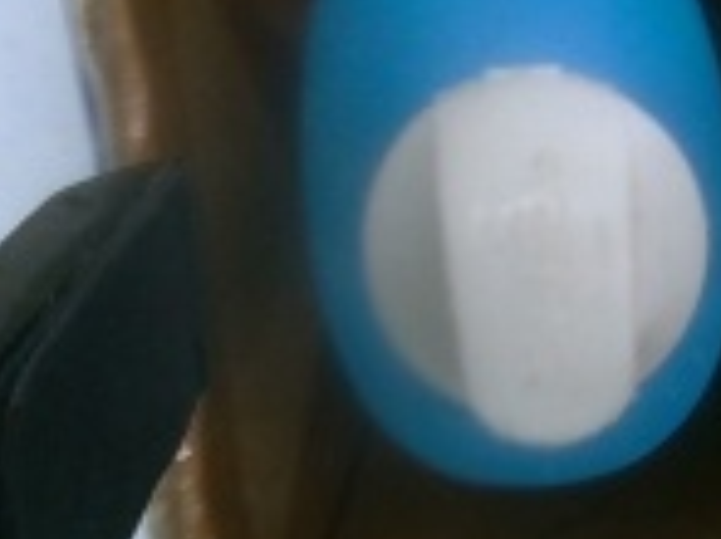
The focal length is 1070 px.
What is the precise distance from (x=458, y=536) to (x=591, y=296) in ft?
0.34

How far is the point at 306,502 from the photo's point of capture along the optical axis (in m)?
0.19

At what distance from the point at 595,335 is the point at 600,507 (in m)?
0.10

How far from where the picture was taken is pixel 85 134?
30.0cm

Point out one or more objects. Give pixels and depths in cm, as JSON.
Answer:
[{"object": "white cap", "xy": [522, 203], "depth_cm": 9.7}]

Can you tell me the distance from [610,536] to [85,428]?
0.394 ft

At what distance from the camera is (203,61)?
0.17m

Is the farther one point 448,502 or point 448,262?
point 448,502

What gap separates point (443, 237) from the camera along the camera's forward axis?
10.0cm

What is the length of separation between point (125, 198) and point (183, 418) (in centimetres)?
2.0

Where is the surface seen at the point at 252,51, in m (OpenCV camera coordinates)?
(-0.019, -0.040, 0.196)

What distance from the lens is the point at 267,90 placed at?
0.20 m

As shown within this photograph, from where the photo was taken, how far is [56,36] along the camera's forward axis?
29.6 cm

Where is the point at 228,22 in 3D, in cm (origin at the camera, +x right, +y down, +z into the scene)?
(-2.2, -4.2, 18.2)

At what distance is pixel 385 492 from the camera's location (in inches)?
8.44

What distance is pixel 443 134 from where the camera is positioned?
0.10 m

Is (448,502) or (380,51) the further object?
(448,502)
